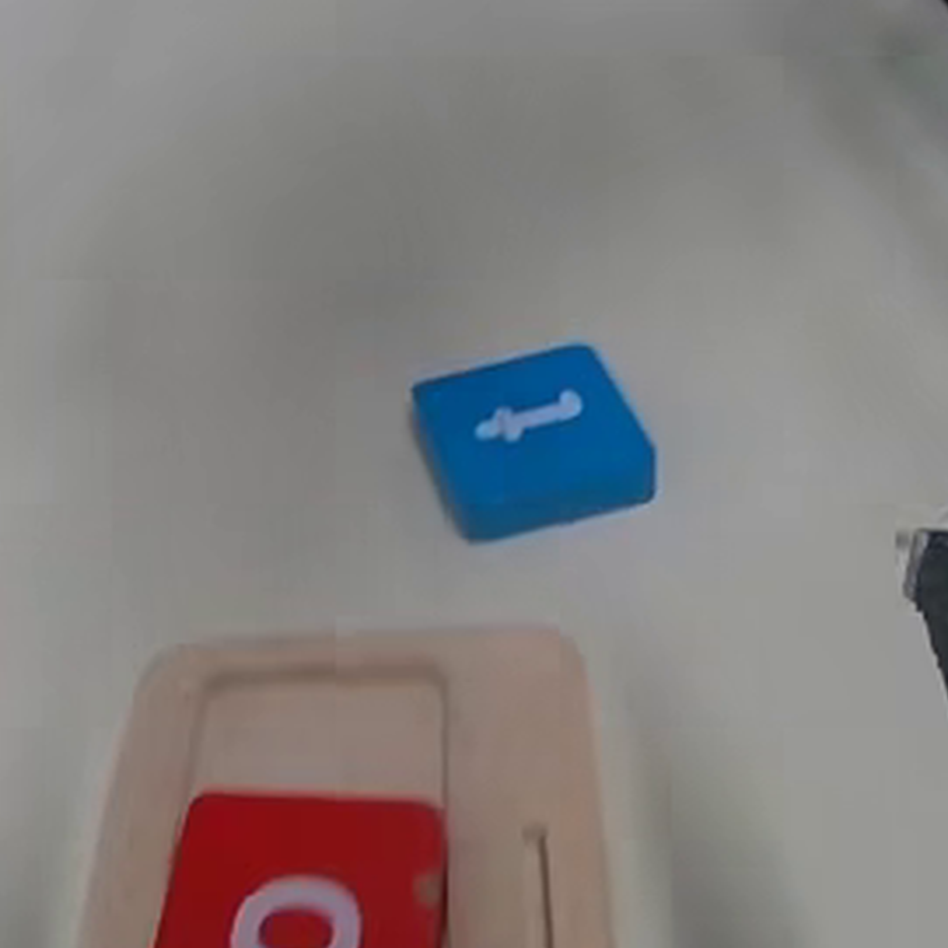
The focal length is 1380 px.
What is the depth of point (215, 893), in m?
0.154
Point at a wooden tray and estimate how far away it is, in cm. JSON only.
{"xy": [470, 725], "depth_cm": 17.6}
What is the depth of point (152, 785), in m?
0.176
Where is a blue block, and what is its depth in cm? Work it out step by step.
Position in the image: (533, 439)
Edge pixels: (431, 467), (635, 416)
Size in pixels = sqrt((635 - 431)^2 + (467 - 416)^2) = 210 px
True size ≈ 3.3 cm
Depth = focal length * true size / size in pixels = 1380 * 3.3 / 210 = 21.7 cm
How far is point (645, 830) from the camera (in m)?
0.168
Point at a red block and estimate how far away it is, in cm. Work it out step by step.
Position in the image: (302, 928)
Edge pixels: (163, 920), (439, 935)
Size in pixels = sqrt((439 - 163)^2 + (935 - 920)^2) = 276 px
True size ≈ 3.1 cm
Depth = focal length * true size / size in pixels = 1380 * 3.1 / 276 = 15.5 cm
